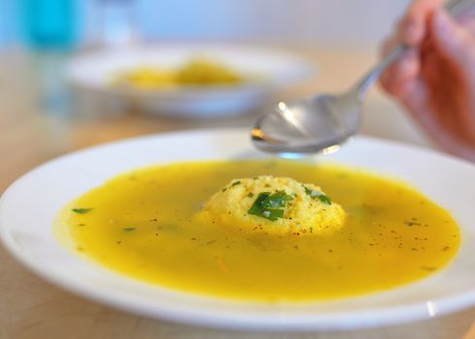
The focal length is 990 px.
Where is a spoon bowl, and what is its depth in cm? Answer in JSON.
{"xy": [308, 125], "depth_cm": 60.8}
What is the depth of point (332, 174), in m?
0.571
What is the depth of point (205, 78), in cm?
77.4
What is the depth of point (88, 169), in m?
0.536
